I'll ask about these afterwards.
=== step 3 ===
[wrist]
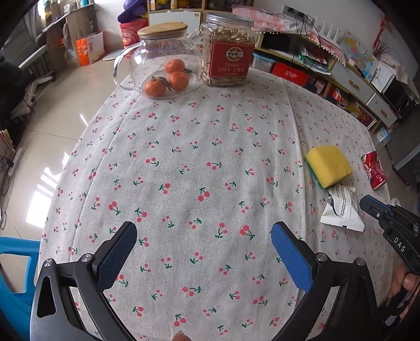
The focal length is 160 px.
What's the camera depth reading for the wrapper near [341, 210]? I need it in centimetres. From the lens, the wrapper near [341, 210] is about 16.4 cm away.
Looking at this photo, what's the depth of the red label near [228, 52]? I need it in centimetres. In this image, the depth of the red label near [228, 52] is roughly 21.2 cm.
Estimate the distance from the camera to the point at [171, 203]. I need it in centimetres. In camera coordinates, the point at [171, 203] has a depth of 17.6 cm.
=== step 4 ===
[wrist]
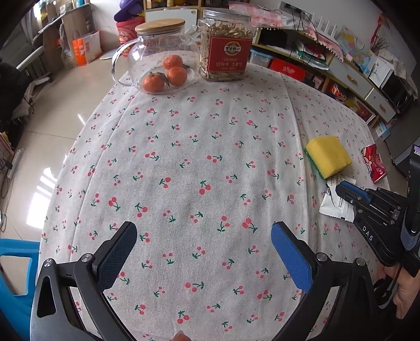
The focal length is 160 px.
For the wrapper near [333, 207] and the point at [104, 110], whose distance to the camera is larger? Of the wrapper near [333, 207] and the point at [104, 110], the one with the larger depth is the point at [104, 110].
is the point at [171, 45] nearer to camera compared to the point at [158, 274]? No.
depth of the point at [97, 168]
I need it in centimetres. The estimated depth of the point at [97, 168] from the camera is 18.2 cm.
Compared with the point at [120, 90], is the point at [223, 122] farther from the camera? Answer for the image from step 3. No.
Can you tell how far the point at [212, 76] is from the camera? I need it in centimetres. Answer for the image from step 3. The camera sees the point at [212, 76] at a depth of 25.9 cm.
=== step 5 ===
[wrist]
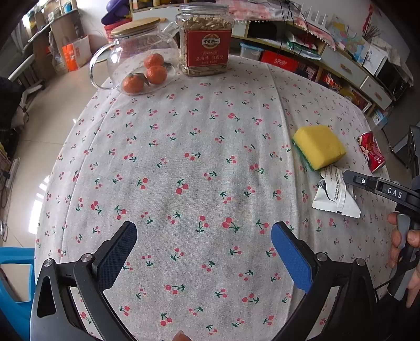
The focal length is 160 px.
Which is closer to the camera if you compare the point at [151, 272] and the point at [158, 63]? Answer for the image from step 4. Of the point at [151, 272] and the point at [158, 63], the camera is closer to the point at [151, 272].
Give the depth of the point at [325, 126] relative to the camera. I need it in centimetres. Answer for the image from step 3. The camera is separated from the point at [325, 126] by 27.5 cm.
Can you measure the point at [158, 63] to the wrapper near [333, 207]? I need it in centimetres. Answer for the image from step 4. Measured point to point, the point at [158, 63] and the wrapper near [333, 207] are 35.2 cm apart.
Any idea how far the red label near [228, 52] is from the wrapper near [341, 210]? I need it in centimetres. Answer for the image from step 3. A string stretched from the red label near [228, 52] to the wrapper near [341, 210] would measure 30.5 cm.
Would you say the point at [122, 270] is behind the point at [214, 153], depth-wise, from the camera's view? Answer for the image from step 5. No.
